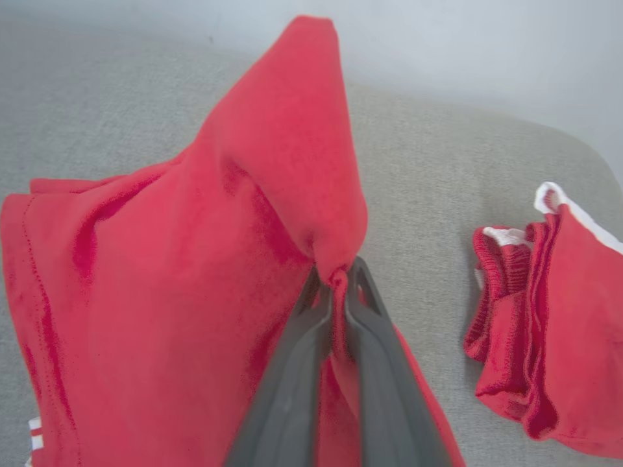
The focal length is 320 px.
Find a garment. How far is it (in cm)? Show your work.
Pixel: (558, 338)
Opposite edges: (554, 438), (575, 203)
Size in pixels = sqrt((575 - 554)^2 + (438 - 203)^2) = 236 px
Physical size: about 15.0 cm
Depth = focal length * physical size / size in pixels = 320 * 15.0 / 236 = 20.3 cm
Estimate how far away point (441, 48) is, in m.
0.39
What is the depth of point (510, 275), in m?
0.21
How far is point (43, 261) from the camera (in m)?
0.16
